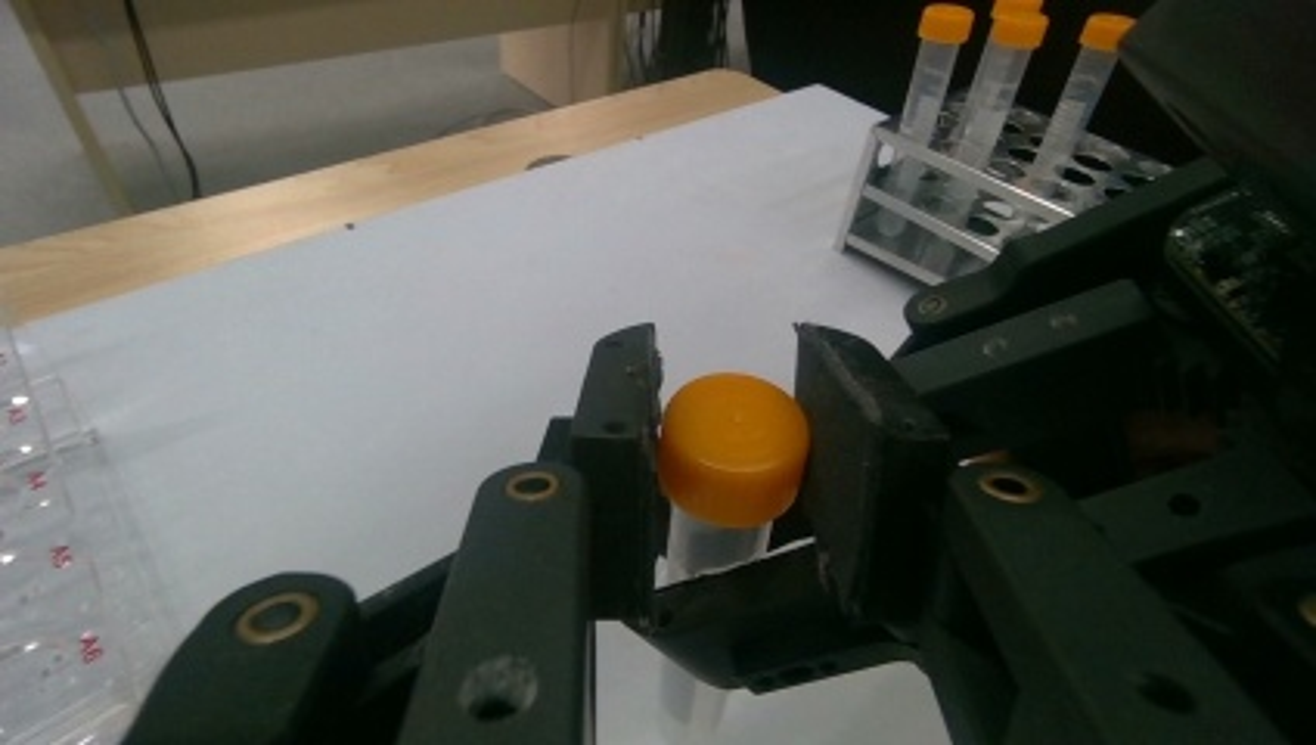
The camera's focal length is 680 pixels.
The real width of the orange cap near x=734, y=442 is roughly 18 mm.
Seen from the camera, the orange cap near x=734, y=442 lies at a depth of 83 mm.
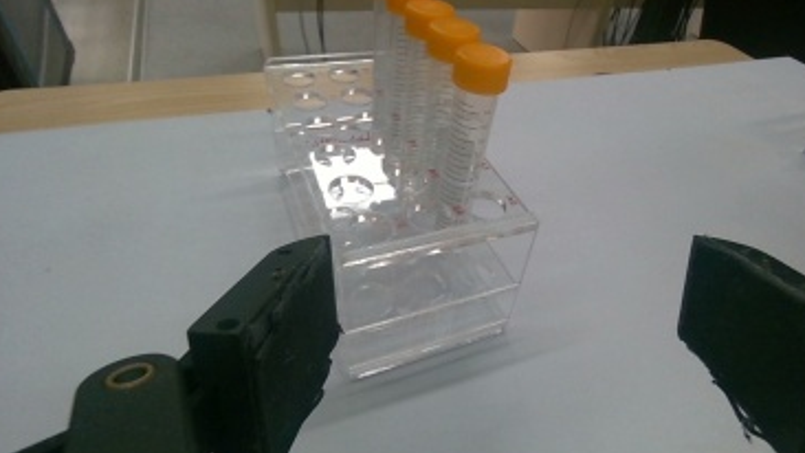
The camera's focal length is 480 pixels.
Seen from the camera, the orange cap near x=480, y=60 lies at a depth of 168 mm.
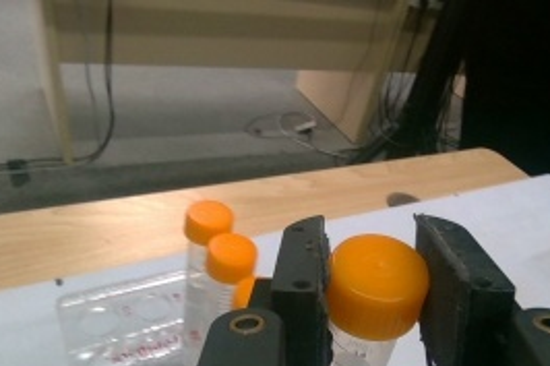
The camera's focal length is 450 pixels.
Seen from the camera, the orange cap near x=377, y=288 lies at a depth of 87 mm.
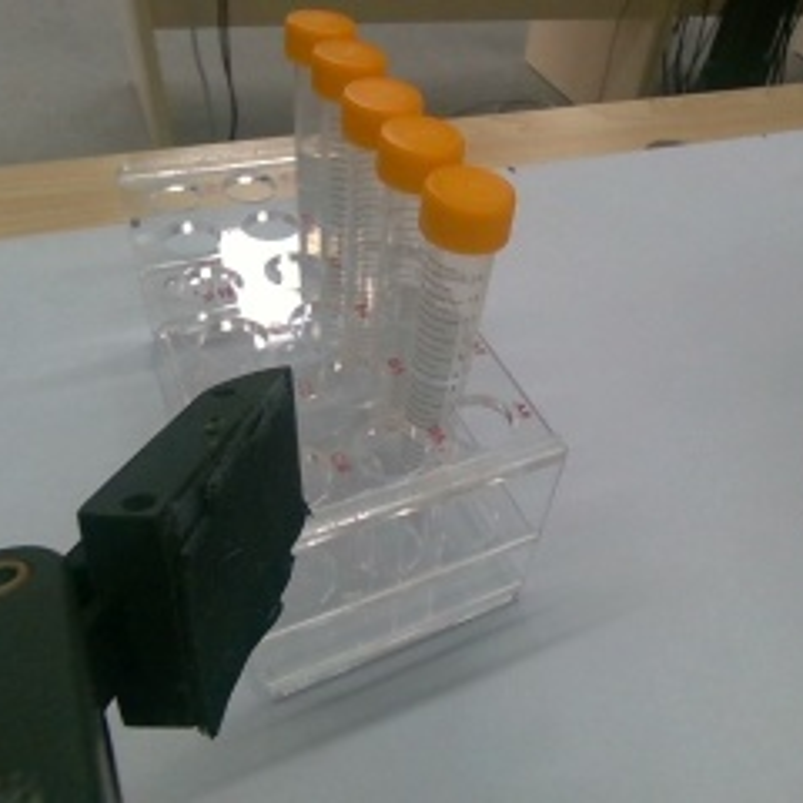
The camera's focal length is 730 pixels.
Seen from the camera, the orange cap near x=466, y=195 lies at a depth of 157 mm.
